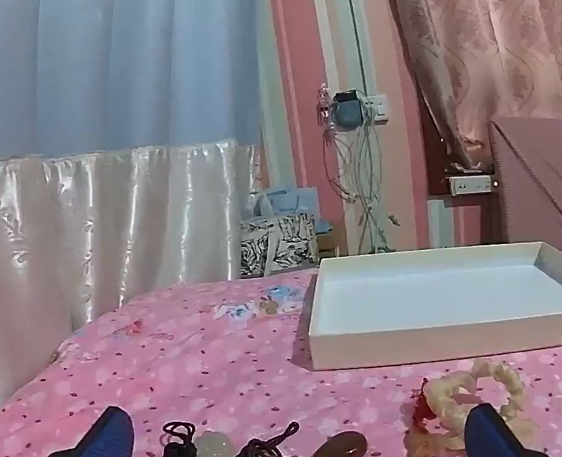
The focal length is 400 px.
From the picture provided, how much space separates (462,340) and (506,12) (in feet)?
4.445

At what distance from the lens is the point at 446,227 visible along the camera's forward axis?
4.304 ft

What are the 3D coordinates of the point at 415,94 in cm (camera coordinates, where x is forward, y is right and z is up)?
(125.5, 43.9, 46.3)

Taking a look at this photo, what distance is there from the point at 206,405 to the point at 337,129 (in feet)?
3.821

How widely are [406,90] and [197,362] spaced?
1.184 m

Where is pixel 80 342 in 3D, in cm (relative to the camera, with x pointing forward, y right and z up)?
(43.7, -24.7, -13.1)

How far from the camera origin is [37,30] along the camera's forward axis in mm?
358

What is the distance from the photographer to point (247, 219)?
1.046 m

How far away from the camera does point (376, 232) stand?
4.425 feet

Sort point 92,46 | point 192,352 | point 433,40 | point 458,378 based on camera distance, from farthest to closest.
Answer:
point 433,40, point 92,46, point 192,352, point 458,378

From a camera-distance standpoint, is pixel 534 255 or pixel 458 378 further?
pixel 534 255

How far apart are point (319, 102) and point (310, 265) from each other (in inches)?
24.12

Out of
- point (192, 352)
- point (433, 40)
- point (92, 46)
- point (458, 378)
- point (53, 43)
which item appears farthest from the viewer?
point (433, 40)

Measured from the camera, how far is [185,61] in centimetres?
75.8

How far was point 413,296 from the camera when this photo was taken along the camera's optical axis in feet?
1.484

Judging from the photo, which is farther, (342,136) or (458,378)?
(342,136)

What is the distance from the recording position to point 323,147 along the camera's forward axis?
134.4 cm

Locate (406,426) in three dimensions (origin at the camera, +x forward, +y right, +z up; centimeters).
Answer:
(23.3, 8.3, -12.8)

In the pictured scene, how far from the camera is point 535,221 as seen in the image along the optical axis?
112.1 centimetres

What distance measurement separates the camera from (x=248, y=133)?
1.342m

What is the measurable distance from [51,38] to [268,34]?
1010 mm

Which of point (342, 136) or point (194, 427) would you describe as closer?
point (194, 427)

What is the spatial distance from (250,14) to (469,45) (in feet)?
2.399
